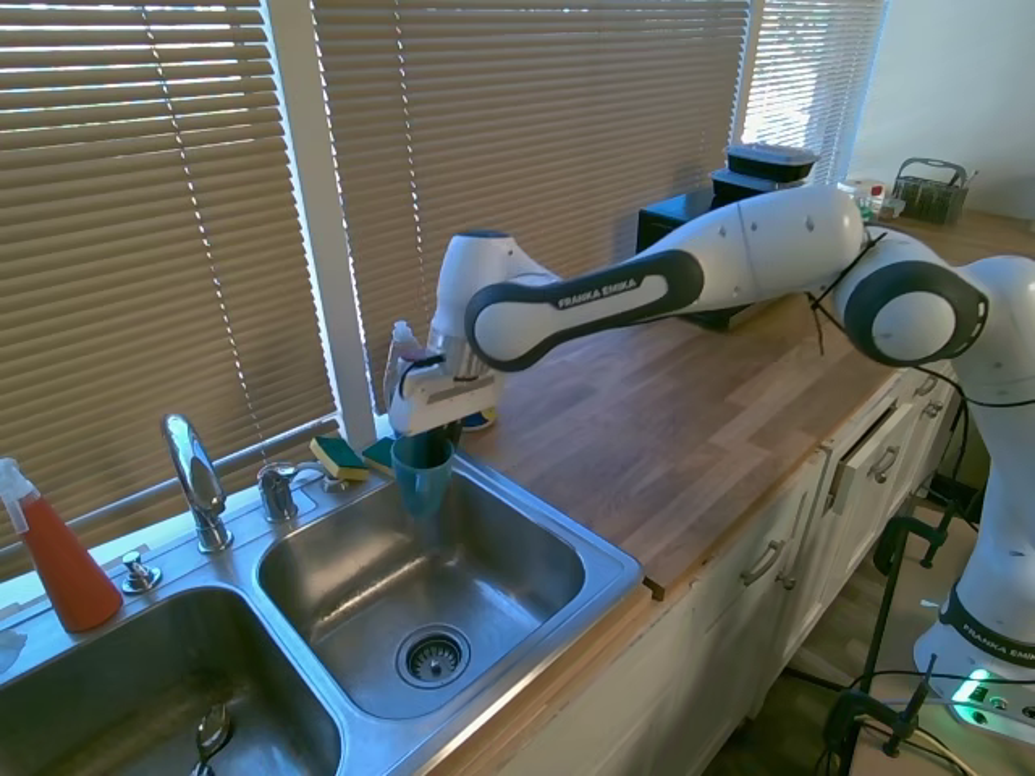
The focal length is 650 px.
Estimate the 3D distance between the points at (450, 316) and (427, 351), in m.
0.065
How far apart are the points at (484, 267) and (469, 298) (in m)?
0.041
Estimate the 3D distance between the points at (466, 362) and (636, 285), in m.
0.254
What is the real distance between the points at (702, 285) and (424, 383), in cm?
34.8
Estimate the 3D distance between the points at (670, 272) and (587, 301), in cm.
8.9
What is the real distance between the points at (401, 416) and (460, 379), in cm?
9.3
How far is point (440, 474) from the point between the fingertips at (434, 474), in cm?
1.3
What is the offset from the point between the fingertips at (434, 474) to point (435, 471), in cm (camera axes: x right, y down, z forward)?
0.5, -0.7, -1.8
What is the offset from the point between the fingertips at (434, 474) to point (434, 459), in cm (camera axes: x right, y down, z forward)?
0.3, -2.4, -2.4
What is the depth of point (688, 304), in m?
0.683
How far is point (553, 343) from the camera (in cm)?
70.1
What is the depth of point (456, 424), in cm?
91.0
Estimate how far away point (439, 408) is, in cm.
84.7
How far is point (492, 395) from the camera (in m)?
0.942
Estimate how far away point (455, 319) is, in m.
0.808
